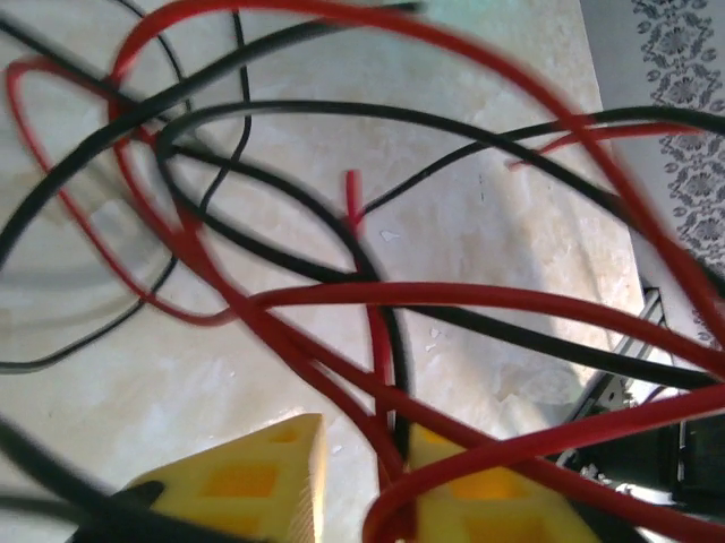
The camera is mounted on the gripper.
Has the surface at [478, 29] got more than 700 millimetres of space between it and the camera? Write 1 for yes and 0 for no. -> 0
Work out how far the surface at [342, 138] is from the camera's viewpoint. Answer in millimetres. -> 253 millimetres.
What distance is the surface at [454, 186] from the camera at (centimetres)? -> 32.1 centimetres.
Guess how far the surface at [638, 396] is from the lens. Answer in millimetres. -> 516 millimetres.
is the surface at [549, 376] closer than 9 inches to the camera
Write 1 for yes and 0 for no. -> 0
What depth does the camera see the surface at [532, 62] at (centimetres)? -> 42.8 centimetres.
